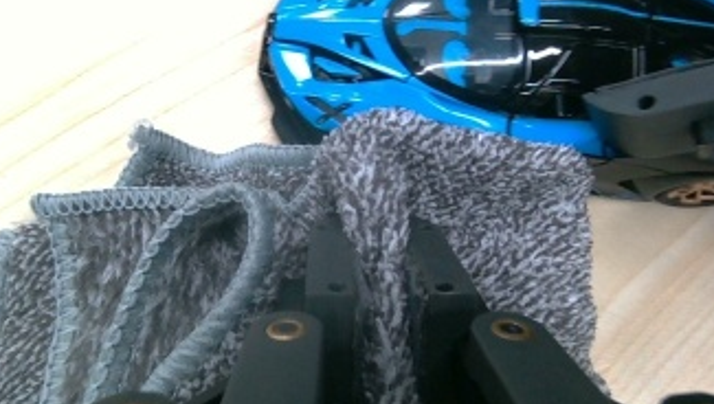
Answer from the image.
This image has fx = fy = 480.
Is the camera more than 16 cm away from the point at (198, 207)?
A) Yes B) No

B

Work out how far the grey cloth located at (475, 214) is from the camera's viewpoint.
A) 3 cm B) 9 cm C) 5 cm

B

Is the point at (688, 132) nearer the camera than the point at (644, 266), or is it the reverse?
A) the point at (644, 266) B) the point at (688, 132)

B

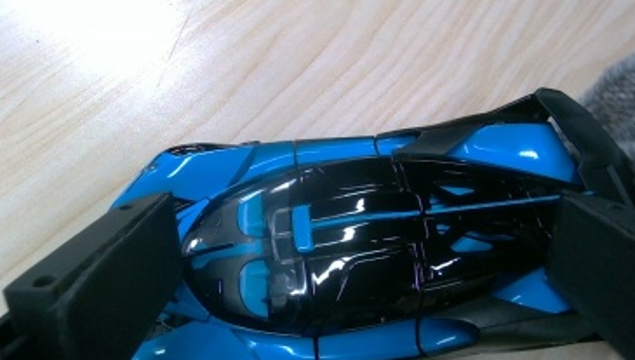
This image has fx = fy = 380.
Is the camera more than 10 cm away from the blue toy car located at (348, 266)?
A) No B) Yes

A

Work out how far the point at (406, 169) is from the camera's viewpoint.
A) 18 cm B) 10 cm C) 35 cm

B

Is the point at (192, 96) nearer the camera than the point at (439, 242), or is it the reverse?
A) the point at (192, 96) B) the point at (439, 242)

B

